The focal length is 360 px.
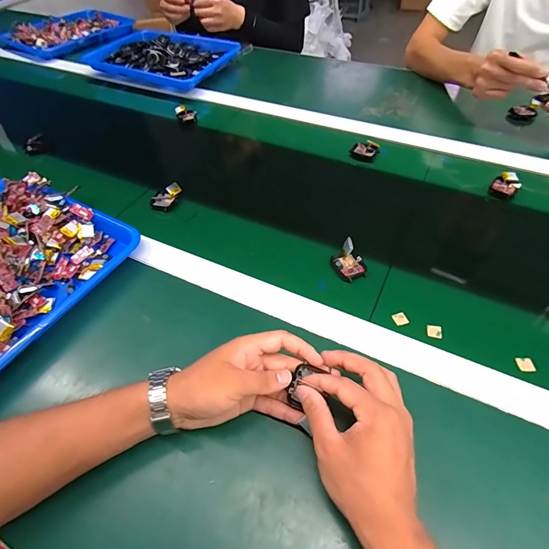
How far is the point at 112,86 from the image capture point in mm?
885

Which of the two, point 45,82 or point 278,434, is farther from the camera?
point 45,82

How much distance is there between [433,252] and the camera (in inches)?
40.35

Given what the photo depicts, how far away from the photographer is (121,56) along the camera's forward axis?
0.859 meters

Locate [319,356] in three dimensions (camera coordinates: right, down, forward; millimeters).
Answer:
(42, 76, 328)

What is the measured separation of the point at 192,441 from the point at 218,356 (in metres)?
0.094

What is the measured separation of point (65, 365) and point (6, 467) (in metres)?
0.136

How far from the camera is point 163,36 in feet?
2.993

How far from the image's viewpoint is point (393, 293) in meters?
0.447

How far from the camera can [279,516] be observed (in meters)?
0.308

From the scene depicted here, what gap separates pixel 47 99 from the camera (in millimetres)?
1157

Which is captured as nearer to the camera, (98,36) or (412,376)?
(412,376)

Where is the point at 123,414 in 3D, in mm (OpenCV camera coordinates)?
(-131, 121, 308)

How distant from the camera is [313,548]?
11.45 inches

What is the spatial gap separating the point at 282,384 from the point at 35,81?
4.016ft

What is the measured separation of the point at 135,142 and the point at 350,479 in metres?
1.267

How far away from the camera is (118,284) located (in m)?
0.462

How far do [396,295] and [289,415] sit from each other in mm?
206

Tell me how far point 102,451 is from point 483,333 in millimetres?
411

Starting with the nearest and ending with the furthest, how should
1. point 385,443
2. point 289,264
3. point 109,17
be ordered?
point 385,443 < point 289,264 < point 109,17

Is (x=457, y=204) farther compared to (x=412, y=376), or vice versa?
(x=457, y=204)

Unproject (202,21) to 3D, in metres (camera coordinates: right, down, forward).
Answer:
(-0.178, -0.624, 0.876)

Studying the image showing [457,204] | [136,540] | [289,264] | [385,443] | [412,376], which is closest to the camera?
[385,443]
